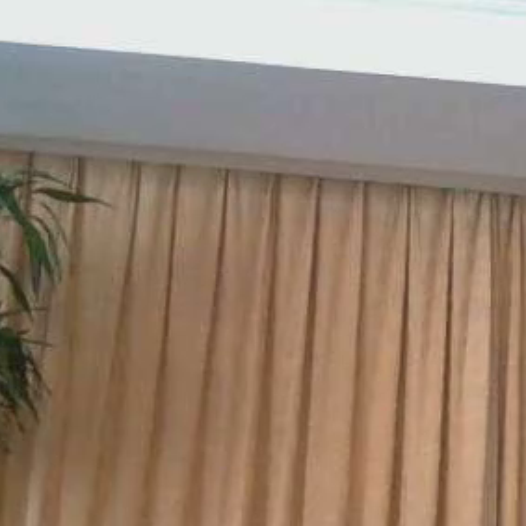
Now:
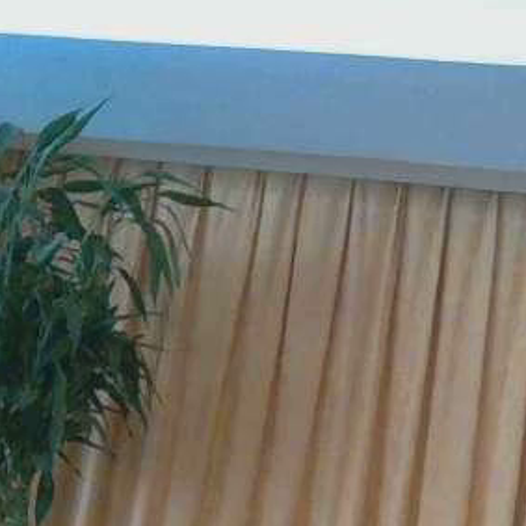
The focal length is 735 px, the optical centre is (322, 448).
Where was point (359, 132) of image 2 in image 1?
[229, 129]
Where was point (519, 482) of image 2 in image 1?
[394, 451]
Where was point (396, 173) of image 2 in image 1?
[271, 165]
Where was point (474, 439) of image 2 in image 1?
[352, 414]
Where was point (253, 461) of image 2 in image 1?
[145, 446]
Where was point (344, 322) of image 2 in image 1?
[225, 308]
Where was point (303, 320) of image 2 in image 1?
[186, 308]
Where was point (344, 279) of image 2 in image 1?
[223, 267]
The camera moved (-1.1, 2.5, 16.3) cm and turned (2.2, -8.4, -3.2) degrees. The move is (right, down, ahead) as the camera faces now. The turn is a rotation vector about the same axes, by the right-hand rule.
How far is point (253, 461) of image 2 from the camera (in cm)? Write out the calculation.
Match in image 1: (145, 446)
Lens distortion: small
Without the rotation = (145, 446) rotated by (-2.2, 8.4, 3.2) degrees = (255, 467)
Shift in y = 467 - 461 = 6 px, too small to triangulate
Depth by eye ≈ 250.8 cm
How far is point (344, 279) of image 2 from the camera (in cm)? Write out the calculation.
Match in image 1: (223, 267)
Lens distortion: small
Without the rotation = (223, 267) rotated by (-2.2, 8.4, 3.2) degrees = (341, 296)
Shift in y = 296 - 279 = 17 px
Pixels from centre = 296 - 448 = -152 px
Depth = (focal length × move down - pixels from centre × move ahead) / shift = (735 × 2.5 - (-152) × 16.3) / 17 = (1837.5 - (-2477.6)) / 17 = 4315.1 / 17 = 253.8 cm
